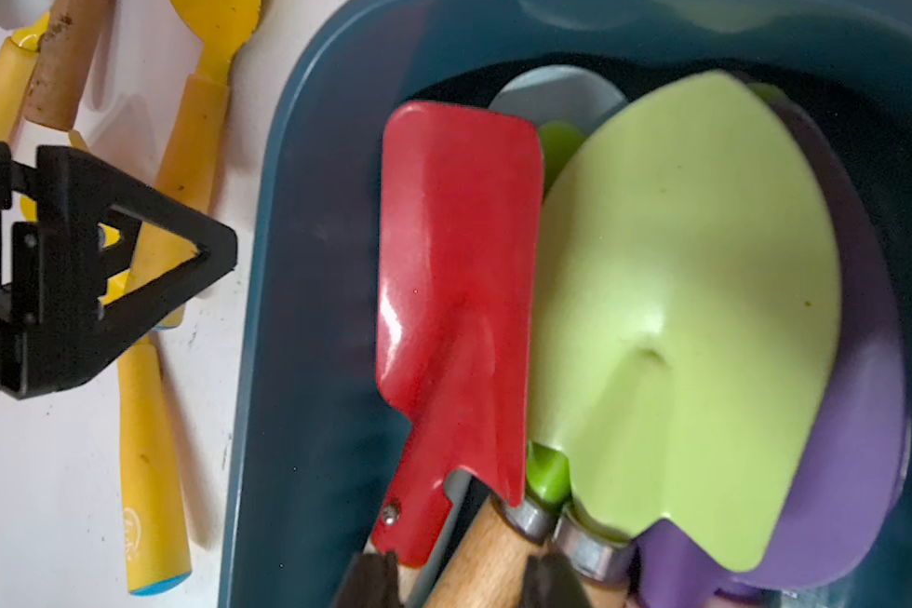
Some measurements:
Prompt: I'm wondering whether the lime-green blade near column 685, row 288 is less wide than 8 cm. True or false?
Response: True.

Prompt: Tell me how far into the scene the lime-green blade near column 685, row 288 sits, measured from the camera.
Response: ~13.4 cm.

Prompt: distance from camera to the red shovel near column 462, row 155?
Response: ~15.9 cm.

